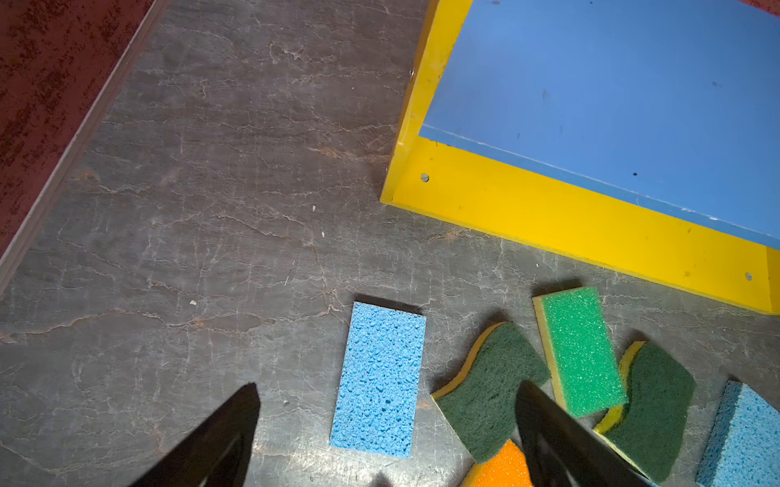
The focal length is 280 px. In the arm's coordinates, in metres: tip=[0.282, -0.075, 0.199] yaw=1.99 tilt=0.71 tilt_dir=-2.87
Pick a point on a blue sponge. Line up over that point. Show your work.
Blue sponge: at (383, 357)
Where the gripper would land: (360, 343)
Gap right in the picture ≈ 0.022 m
Gap up in the picture ≈ -0.013 m
Picture right, in the arm's axes = (cos(yaw), sin(yaw)) = (cos(1.99), sin(1.99)) = (-0.407, 0.913)
Picture up, in the arm's axes = (-sin(yaw), cos(yaw)) = (-0.913, -0.407)
Move = gap right × picture right + gap up × picture up = 0.022 × (-0.407, 0.913) + (-0.013) × (-0.913, -0.407) = (0.003, 0.025) m
New position = tip + move = (0.282, -0.075) + (0.003, 0.025) = (0.285, -0.050) m
Distance to move = √(0.003² + 0.025²) = 0.025 m
Already lined up (within 0.02 m)? 0.025 ≥ 0.02, so no
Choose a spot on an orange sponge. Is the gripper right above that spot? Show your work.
Orange sponge: at (505, 470)
Where the gripper would land: (360, 343)
Gap right in the picture ≈ 0.136 m
Gap up in the picture ≈ -0.108 m
Picture right, in the arm's axes = (cos(yaw), sin(yaw)) = (cos(1.99), sin(1.99)) = (-0.407, 0.913)
Picture up, in the arm's axes = (-sin(yaw), cos(yaw)) = (-0.913, -0.407)
Move = gap right × picture right + gap up × picture up = 0.136 × (-0.407, 0.913) + (-0.108) × (-0.913, -0.407) = (0.043, 0.168) m
New position = tip + move = (0.282, -0.075) + (0.043, 0.168) = (0.325, 0.093) m
Distance to move = √(0.043² + 0.168²) = 0.173 m
Lined up (within 0.02 m)? 0.173 ≥ 0.02, so no
